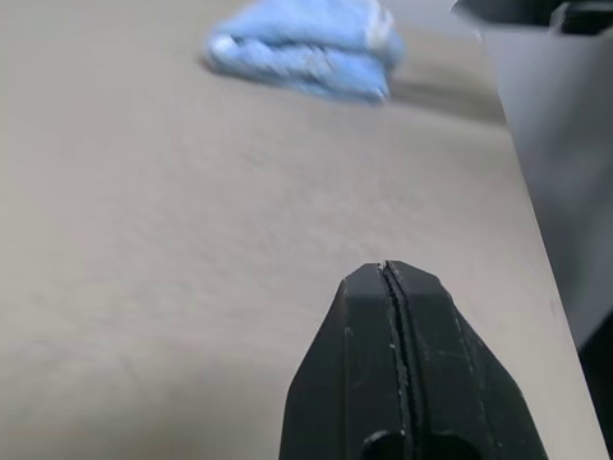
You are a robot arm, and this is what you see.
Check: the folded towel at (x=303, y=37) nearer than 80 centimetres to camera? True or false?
True.
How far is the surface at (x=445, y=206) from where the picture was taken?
Close to 28.6 centimetres.
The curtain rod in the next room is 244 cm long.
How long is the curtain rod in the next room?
The curtain rod is 244 cm long.
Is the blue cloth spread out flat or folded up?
The blue cloth is folded up.
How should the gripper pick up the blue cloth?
Pinch the layers together and lift slowly.
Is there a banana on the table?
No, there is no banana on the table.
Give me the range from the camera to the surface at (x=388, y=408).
It's 6.0 centimetres away.
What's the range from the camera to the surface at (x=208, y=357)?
Its depth is about 18.0 centimetres.
